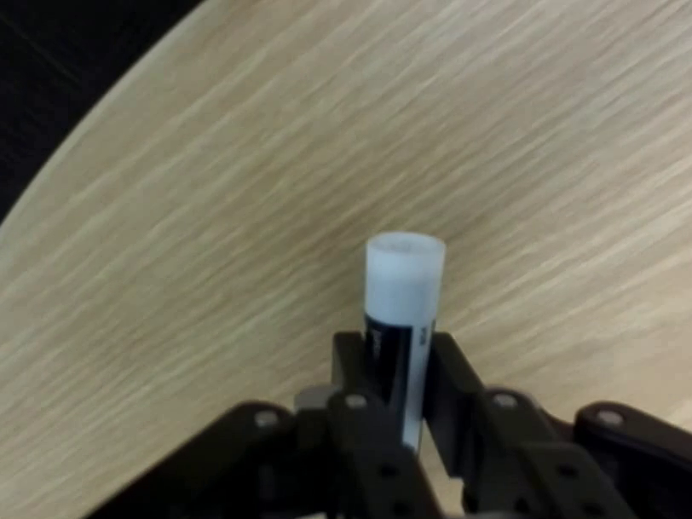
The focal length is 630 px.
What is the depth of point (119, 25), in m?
0.842
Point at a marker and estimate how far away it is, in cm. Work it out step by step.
Position in the image: (403, 280)
Edge pixels: (365, 336), (429, 343)
Size in the image = √((429 - 365)² + (343 - 336)²) = 64 px
Actual size ≈ 1.6 cm
Depth = focal length × actual size / size in the image = 630 × 1.6 / 64 = 15.8 cm
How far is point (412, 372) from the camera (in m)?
0.158
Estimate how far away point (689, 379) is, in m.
0.205
